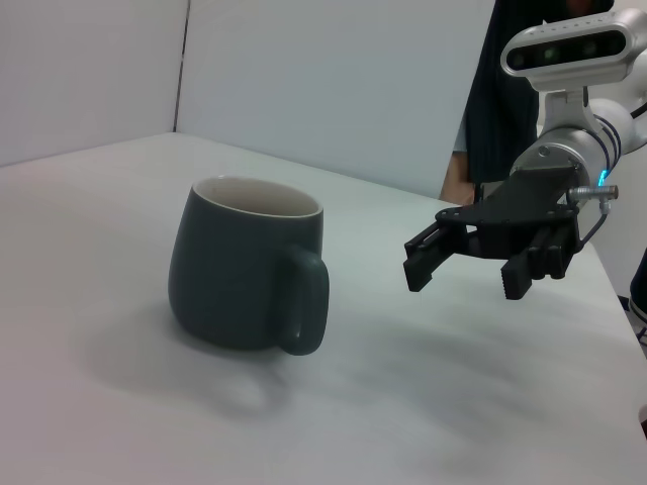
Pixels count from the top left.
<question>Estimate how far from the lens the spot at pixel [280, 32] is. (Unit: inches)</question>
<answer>31.5in.</answer>
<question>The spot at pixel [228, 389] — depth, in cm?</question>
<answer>32.5cm.</answer>
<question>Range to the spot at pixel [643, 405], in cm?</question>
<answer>40.0cm.</answer>
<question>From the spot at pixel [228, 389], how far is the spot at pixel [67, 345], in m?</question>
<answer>0.092m.</answer>
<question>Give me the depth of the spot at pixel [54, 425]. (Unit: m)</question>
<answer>0.275m.</answer>
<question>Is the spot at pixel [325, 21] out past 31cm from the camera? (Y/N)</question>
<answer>Y.</answer>
